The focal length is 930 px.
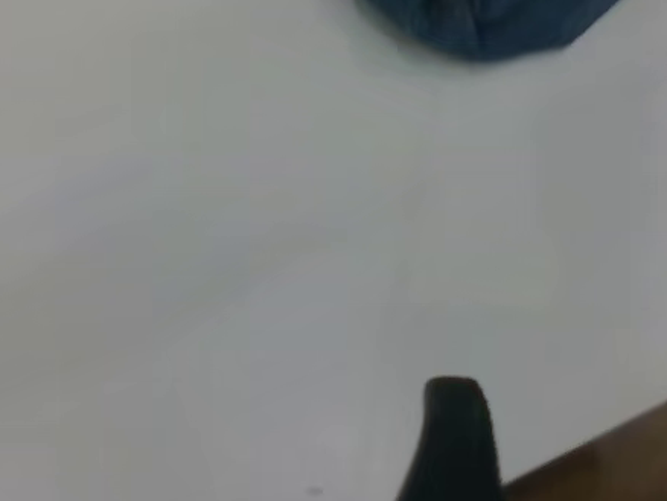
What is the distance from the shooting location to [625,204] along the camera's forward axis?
0.519m

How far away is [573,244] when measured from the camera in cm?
51.0

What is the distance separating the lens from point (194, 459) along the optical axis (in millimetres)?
466

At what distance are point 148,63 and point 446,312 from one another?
217 millimetres

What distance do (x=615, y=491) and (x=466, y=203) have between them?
916 mm

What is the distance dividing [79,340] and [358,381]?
0.470 ft

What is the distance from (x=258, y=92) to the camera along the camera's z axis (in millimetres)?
526

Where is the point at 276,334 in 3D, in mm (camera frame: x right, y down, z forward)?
(-30, 44, 487)

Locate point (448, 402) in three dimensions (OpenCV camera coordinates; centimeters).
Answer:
(1.4, 1.9, 11.7)

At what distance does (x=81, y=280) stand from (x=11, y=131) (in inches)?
3.65

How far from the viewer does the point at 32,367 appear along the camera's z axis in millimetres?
473

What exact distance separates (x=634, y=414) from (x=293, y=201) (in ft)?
0.697

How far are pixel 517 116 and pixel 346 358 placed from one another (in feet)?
0.564

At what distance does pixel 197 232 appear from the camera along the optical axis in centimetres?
50.0

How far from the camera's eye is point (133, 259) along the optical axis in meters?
0.493

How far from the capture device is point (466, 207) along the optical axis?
51.3 centimetres

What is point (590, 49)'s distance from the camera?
54.6 centimetres

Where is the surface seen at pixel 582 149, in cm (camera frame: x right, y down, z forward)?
(14.2, -5.7, 52.7)
